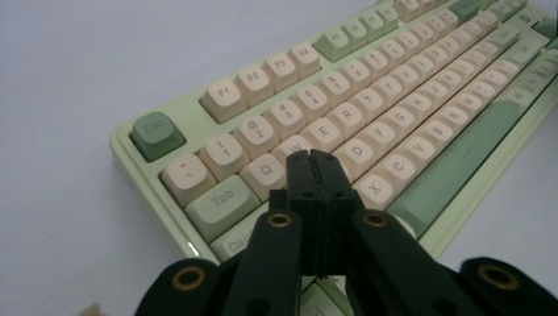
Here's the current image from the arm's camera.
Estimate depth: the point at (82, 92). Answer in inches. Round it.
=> Looks like 7 inches.
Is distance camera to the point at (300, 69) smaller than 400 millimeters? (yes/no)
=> Yes.
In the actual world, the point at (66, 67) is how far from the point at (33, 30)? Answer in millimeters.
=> roughly 53 millimeters
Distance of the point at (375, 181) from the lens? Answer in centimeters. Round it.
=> That's 13 centimeters.
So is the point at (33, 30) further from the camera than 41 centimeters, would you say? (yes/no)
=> No.
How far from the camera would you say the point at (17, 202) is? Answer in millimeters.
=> It's about 141 millimeters away.
